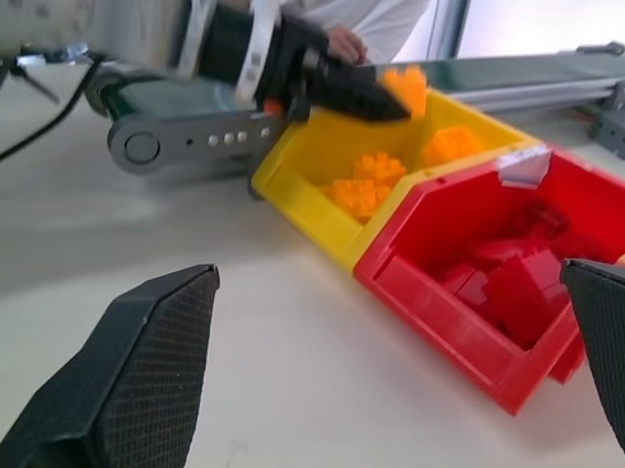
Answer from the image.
* **the block at (404, 85) camera depth (inches):** 15.2
* **the spot at pixel (150, 344) camera depth (inches):** 2.8
* **the spot at pixel (378, 307) camera depth (inches):** 11.5
* **the spot at pixel (181, 440) camera depth (inches):** 3.2
* **the spot at pixel (290, 69) camera depth (inches):** 13.1
* **the spot at pixel (376, 107) camera depth (inches):** 14.0
* **the spot at pixel (502, 417) camera range (inches):** 9.1
* **the spot at pixel (620, 144) camera distance (inches):** 21.3
